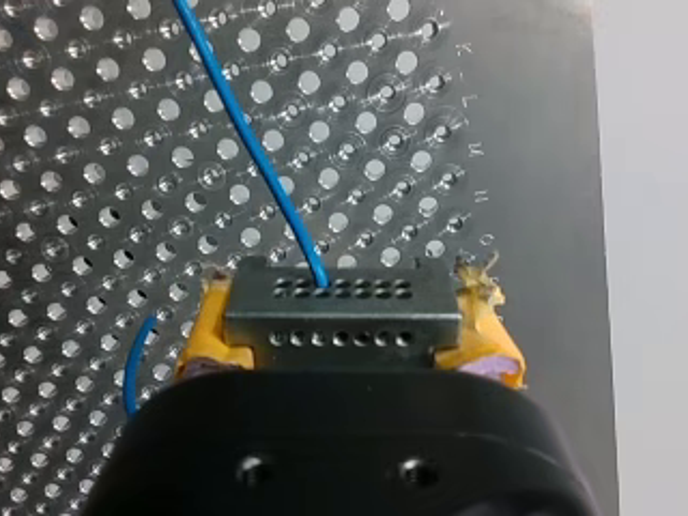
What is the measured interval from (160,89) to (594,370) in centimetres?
25.0

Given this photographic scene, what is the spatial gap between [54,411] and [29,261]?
0.273 feet

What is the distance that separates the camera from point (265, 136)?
0.283 m

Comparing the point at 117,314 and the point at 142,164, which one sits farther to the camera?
the point at 117,314

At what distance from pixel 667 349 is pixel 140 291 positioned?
27.2 cm

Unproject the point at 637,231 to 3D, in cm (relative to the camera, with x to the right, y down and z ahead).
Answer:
(14.4, -1.3, 32.0)

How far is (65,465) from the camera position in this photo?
34.6cm

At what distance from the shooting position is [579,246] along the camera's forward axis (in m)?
0.311

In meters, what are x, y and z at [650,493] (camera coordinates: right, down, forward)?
(0.176, 0.135, 0.370)

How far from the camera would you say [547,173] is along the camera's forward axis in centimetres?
30.0

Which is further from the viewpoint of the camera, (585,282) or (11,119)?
(585,282)

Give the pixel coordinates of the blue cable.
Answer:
[252, 145]

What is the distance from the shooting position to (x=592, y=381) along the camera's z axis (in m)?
0.334

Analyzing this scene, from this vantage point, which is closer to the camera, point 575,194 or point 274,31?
point 274,31

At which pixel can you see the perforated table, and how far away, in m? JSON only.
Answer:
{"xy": [16, 216], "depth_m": 0.295}

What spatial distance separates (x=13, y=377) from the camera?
324 millimetres

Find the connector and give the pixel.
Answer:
(338,293)

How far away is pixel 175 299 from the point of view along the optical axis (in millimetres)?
318

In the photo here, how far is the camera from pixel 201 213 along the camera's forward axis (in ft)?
0.981
